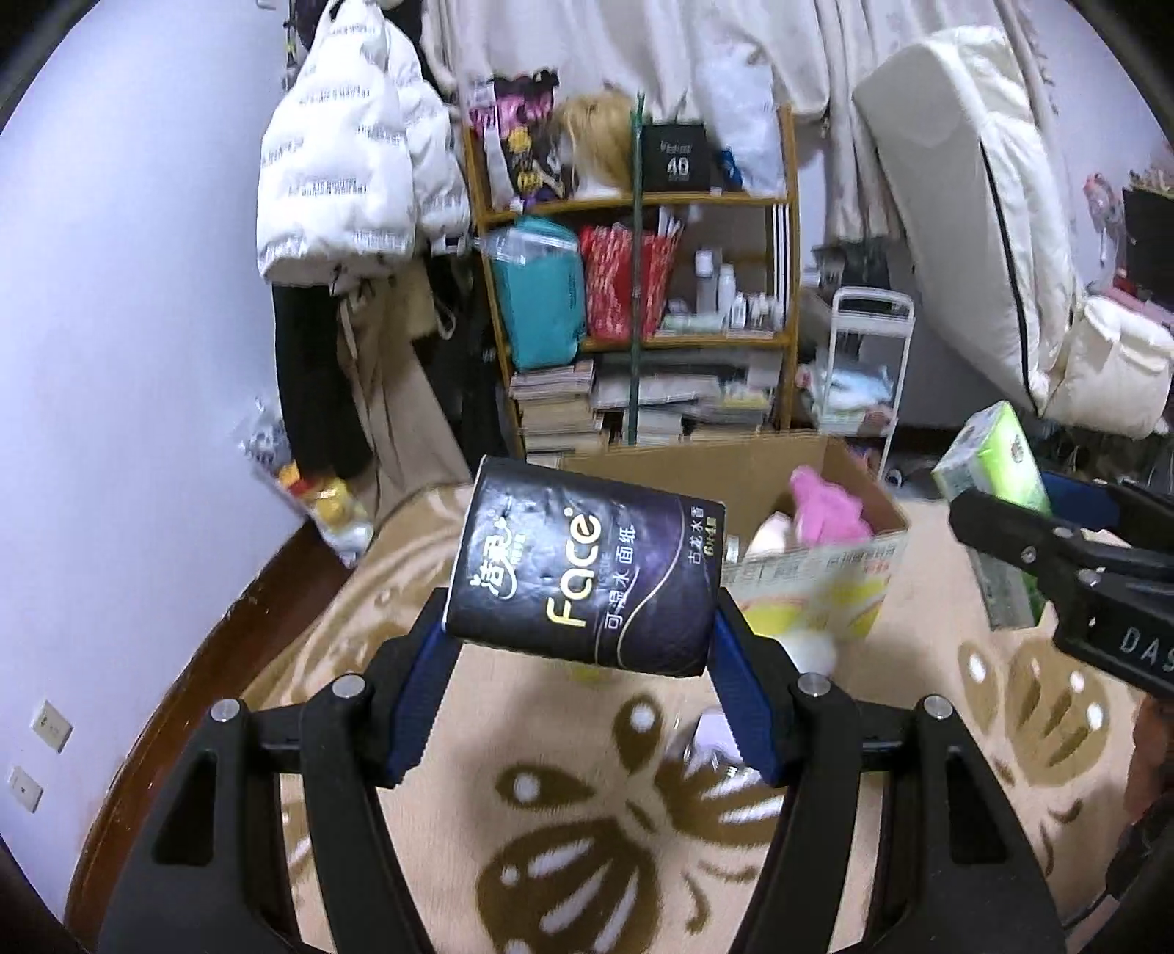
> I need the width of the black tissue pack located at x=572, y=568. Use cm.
4.4cm
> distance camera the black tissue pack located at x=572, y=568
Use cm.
10.1cm
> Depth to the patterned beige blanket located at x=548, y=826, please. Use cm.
21.5cm
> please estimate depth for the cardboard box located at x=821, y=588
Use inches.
10.2in
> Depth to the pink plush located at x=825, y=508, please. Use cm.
29.6cm
